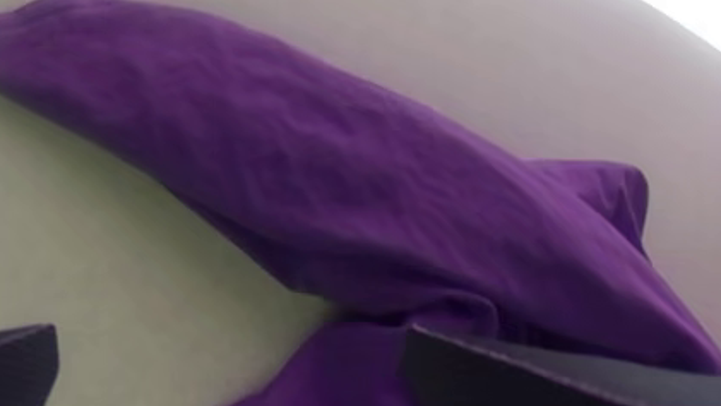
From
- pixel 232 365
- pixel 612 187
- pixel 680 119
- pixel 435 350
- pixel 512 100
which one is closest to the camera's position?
pixel 435 350

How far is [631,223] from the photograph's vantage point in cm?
35.0

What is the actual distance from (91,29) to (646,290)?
326 millimetres

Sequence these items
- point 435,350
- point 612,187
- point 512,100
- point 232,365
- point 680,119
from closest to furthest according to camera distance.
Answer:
point 435,350 → point 232,365 → point 612,187 → point 512,100 → point 680,119

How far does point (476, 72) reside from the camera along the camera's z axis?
1.382 feet

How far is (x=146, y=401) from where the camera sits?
24.4 cm

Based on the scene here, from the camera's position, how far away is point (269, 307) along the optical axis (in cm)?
28.7

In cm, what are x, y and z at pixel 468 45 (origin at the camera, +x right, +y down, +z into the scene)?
(8.4, -11.6, 43.0)

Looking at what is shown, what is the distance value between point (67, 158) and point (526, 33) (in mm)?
371

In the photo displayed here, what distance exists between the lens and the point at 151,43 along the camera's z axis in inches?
10.73

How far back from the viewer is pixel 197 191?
0.270 metres

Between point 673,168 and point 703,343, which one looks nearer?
point 703,343

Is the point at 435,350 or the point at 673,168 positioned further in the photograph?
the point at 673,168

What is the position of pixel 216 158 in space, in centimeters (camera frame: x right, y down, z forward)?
(-6.6, -2.0, 26.4)

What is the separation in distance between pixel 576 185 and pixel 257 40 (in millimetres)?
203

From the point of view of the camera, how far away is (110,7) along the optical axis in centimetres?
27.8

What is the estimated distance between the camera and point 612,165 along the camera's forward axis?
1.185 feet

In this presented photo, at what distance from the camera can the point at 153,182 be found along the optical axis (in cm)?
28.6

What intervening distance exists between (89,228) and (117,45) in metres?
0.093

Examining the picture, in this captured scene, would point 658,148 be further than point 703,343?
Yes

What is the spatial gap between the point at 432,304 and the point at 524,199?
0.070 metres

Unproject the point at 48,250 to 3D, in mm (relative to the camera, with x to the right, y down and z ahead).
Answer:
(-145, 24, 250)

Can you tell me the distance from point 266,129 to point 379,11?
0.180m
